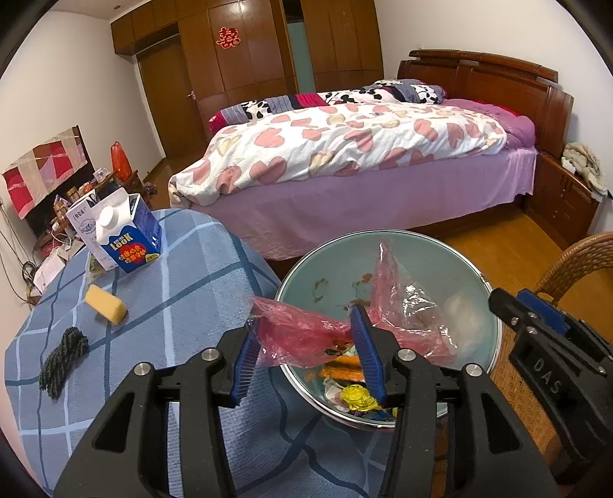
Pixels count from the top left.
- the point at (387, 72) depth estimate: 2.56 m.
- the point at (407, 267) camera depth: 0.29 m.
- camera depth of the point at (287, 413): 0.18 m.
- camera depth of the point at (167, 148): 3.16 m.
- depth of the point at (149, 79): 2.30 m.
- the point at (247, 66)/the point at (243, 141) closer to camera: The point at (243, 141).
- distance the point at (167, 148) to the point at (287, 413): 4.21 m.
